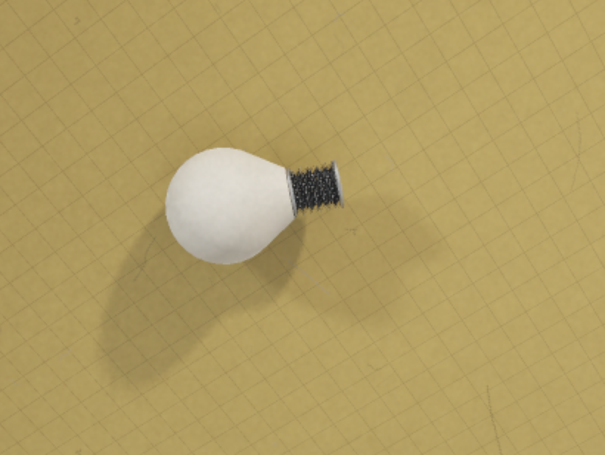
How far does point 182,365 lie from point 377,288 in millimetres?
81

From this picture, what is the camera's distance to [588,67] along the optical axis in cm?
26.3

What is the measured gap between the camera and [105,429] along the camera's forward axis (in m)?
0.303

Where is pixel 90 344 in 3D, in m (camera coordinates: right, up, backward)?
(-0.081, -0.045, -0.290)

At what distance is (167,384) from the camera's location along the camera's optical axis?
0.297 metres

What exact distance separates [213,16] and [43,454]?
186mm

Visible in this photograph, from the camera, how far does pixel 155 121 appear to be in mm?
263

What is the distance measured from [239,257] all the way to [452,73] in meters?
0.096

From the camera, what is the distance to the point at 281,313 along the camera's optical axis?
289mm

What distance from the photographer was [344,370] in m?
0.298

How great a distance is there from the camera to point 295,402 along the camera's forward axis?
0.990 ft

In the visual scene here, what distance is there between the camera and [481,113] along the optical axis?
0.874 feet

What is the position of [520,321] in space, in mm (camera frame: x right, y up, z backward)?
(83, -36, -294)
